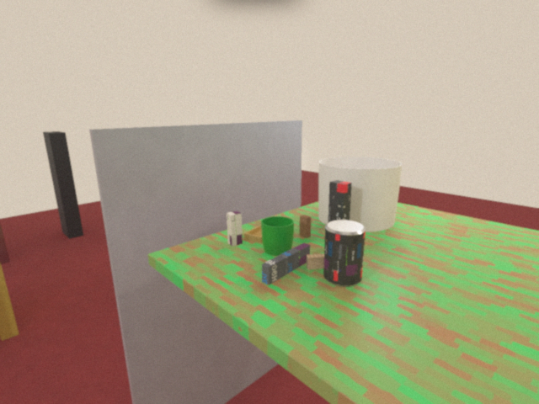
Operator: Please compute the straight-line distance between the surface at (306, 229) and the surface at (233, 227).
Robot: about 7 in
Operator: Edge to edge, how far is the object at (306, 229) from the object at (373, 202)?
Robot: about 4 in
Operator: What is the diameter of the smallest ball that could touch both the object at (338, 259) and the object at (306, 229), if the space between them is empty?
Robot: about 7 in
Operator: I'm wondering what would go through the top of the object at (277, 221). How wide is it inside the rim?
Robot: about 3 in
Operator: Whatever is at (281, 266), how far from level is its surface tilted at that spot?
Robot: about 89 degrees
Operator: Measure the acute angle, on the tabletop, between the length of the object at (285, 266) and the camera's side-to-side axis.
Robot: about 49 degrees
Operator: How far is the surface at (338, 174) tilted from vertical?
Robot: about 1 degree
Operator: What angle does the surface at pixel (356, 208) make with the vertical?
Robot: about 2 degrees
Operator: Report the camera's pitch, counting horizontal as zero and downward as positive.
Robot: about 16 degrees
